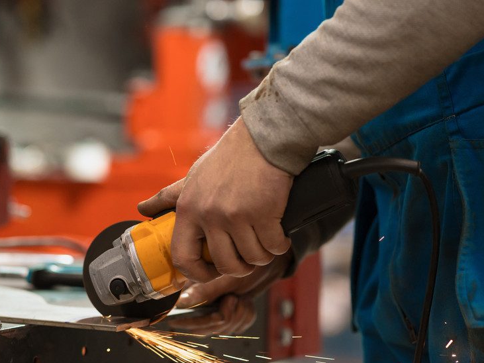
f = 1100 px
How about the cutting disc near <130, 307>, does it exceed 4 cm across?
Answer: Yes.
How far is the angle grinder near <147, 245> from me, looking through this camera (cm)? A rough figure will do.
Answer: 106
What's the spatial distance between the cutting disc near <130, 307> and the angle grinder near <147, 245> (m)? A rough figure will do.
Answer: 0.08
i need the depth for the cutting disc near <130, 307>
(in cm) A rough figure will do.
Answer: 112
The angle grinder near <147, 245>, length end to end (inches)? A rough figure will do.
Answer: 11
